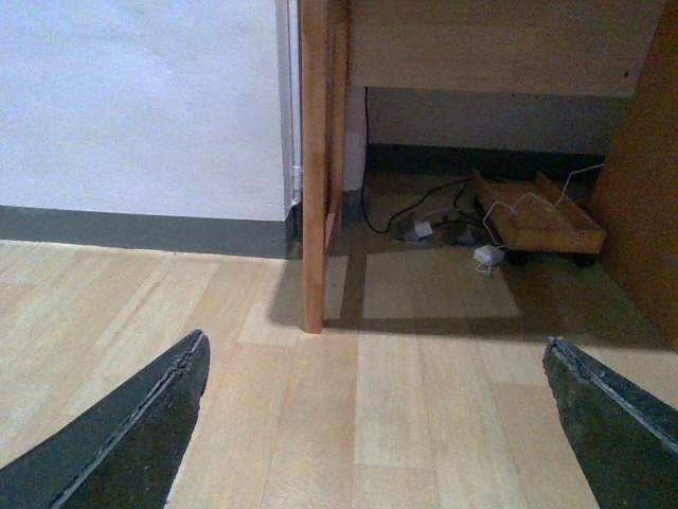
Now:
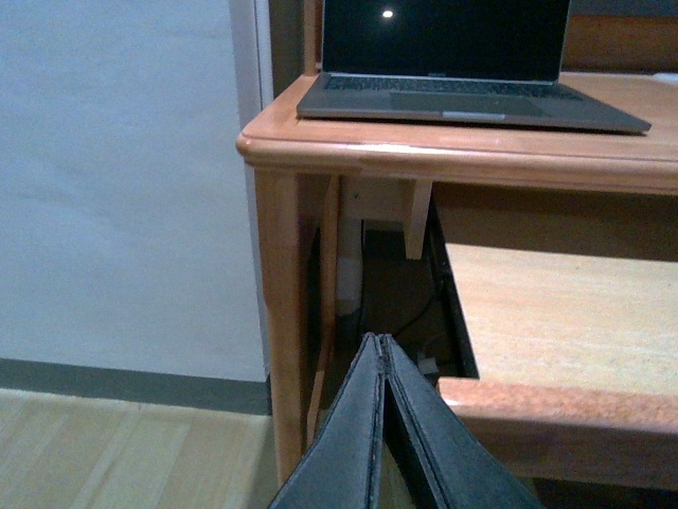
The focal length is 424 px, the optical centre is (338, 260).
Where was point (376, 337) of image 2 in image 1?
on the gripper
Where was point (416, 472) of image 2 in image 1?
on the gripper
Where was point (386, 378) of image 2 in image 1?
on the gripper
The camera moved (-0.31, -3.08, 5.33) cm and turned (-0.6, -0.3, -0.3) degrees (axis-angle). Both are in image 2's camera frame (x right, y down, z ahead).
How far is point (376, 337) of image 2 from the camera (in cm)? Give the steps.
Same point in image 1: it moves with the camera, so can't triangulate
Depth by eye ≈ 9.7 cm
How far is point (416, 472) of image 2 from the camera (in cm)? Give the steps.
Same point in image 1: it moves with the camera, so can't triangulate
Depth by eye ≈ 6.8 cm
